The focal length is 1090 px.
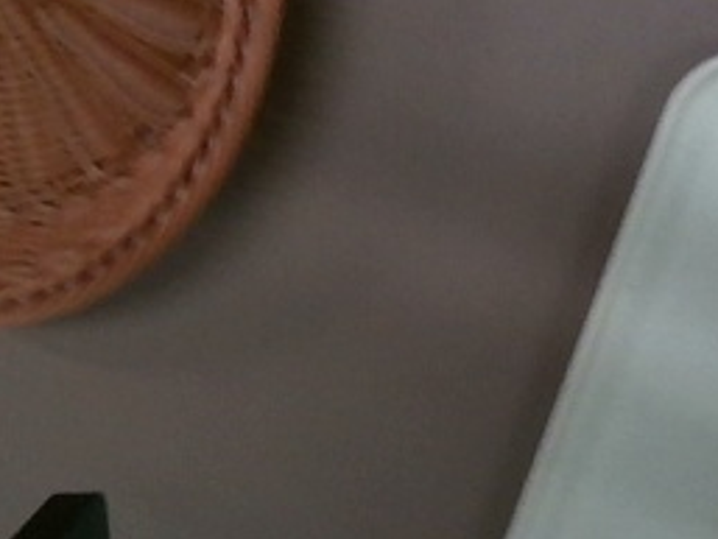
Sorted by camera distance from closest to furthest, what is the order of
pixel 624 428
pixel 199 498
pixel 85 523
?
pixel 85 523, pixel 624 428, pixel 199 498

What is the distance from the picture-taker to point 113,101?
444mm

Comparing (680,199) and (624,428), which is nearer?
(680,199)

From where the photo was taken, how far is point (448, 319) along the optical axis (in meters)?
0.435

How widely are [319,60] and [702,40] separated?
147 millimetres

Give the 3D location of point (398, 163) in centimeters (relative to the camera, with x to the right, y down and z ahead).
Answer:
(1.6, -4.2, 42.5)

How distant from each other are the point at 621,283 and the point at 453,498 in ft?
0.384

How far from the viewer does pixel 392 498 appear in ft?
1.522

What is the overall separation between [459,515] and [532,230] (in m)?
0.125

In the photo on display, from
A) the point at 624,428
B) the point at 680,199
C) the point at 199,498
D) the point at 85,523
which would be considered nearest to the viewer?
the point at 85,523

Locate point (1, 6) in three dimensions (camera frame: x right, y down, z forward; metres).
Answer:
(-0.141, -0.106, 0.448)

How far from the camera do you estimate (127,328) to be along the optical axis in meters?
0.483

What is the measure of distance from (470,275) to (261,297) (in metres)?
0.089

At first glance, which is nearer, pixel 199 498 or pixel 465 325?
pixel 465 325

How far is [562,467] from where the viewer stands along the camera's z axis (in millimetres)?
433

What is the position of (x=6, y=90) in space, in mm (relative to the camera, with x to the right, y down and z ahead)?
(-141, -74, 459)

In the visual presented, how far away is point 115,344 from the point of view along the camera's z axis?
48.6cm

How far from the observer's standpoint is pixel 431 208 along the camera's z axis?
425 mm

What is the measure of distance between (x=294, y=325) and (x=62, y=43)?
14.5 centimetres

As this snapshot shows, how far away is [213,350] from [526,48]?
184 millimetres

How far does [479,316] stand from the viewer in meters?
0.431

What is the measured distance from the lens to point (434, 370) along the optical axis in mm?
443
